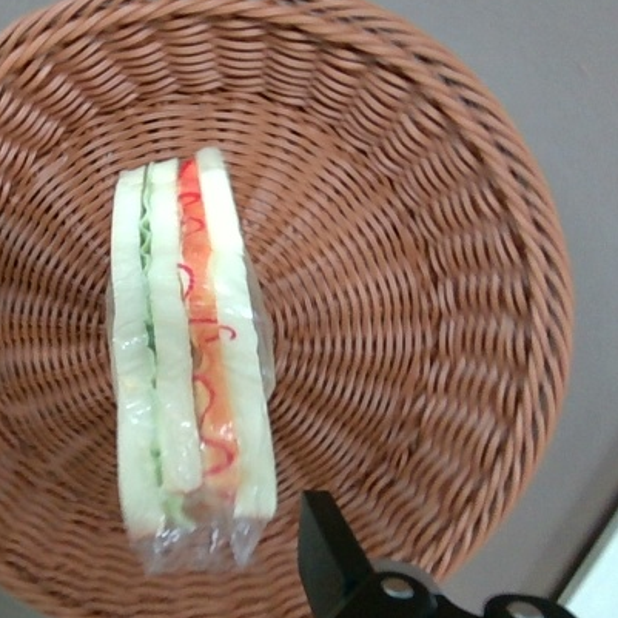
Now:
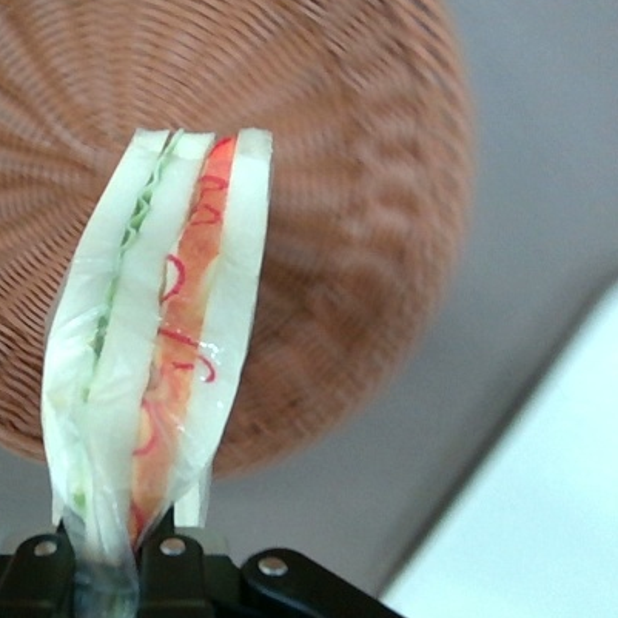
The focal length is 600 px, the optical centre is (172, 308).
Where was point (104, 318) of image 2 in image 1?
moved
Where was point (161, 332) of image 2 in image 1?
moved
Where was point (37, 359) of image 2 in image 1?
[91, 520]
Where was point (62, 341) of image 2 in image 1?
moved
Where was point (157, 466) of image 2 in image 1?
moved
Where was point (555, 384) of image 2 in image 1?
out of view
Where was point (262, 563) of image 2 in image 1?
on the gripper
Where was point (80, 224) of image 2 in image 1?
hidden
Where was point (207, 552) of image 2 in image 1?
on the gripper
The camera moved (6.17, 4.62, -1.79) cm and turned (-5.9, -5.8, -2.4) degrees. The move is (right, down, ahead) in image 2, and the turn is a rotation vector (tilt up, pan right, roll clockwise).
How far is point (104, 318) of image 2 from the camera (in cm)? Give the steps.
Same point in image 1: it moved, so can't triangulate
Estimated depth ≈ 14.2 cm
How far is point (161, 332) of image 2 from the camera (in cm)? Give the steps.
Same point in image 1: it moved, so can't triangulate
Estimated depth ≈ 14.0 cm
